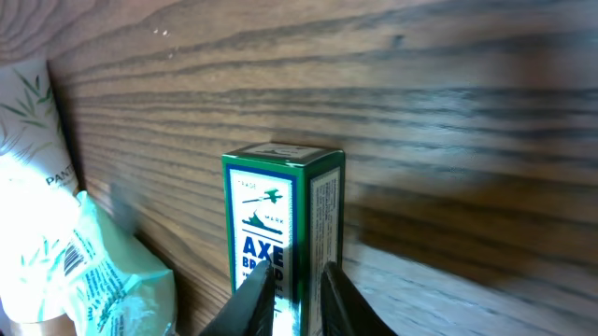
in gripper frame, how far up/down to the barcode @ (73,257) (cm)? Down 4.2 cm
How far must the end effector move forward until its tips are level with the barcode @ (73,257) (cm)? Roughly 5.6 cm
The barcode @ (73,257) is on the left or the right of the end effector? Left
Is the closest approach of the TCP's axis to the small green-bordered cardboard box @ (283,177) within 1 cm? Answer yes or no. No
